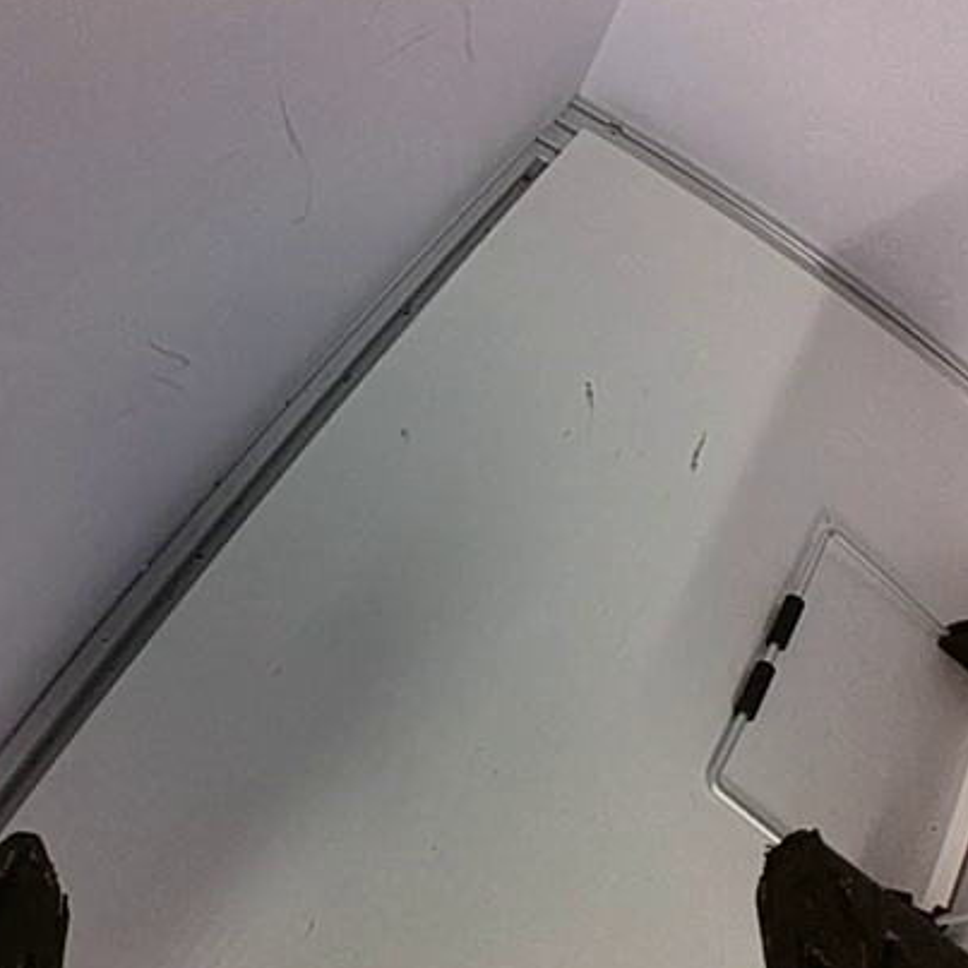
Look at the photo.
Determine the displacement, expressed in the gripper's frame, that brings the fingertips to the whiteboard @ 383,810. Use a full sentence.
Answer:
The fingertips will meet the whiteboard @ 383,810 after a gripper-frame move of 1.5cm left, 15.6cm down and 14.7cm forward.
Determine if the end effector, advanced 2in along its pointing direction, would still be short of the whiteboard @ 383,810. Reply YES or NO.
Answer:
YES
